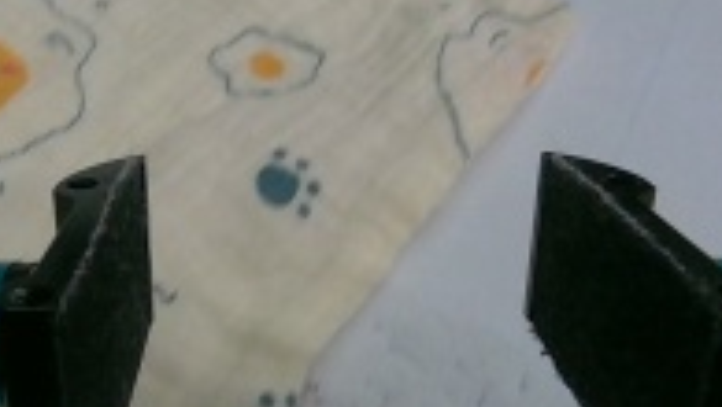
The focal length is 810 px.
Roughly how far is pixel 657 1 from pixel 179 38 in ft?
0.496

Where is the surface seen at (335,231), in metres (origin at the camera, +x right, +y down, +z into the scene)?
(-0.007, 0.006, 0.186)

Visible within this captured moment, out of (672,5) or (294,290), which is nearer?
(294,290)

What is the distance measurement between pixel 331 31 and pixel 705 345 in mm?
171

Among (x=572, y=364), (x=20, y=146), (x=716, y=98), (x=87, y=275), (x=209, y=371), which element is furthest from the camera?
(x=716, y=98)

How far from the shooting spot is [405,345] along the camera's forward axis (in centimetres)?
17.2

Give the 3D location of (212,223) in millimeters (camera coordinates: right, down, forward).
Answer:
(-34, 5, 181)

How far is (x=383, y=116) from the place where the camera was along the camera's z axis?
212 millimetres

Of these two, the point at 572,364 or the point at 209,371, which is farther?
the point at 209,371

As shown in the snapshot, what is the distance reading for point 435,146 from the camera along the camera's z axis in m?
0.209

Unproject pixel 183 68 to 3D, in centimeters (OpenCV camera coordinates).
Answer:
(-4.8, -3.6, 20.9)

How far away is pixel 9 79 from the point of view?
0.641ft

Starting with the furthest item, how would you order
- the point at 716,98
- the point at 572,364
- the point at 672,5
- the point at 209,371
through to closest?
1. the point at 672,5
2. the point at 716,98
3. the point at 209,371
4. the point at 572,364

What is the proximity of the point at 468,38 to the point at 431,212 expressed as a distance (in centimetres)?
6.7

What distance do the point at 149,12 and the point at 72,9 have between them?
2.2 centimetres

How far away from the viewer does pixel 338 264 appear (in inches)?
7.12

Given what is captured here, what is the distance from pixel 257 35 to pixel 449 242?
8.0 centimetres

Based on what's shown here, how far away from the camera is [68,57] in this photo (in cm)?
20.4

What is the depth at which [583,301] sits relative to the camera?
95mm

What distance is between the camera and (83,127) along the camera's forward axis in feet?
0.625

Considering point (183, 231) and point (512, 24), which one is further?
point (512, 24)

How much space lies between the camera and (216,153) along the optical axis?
19.3cm
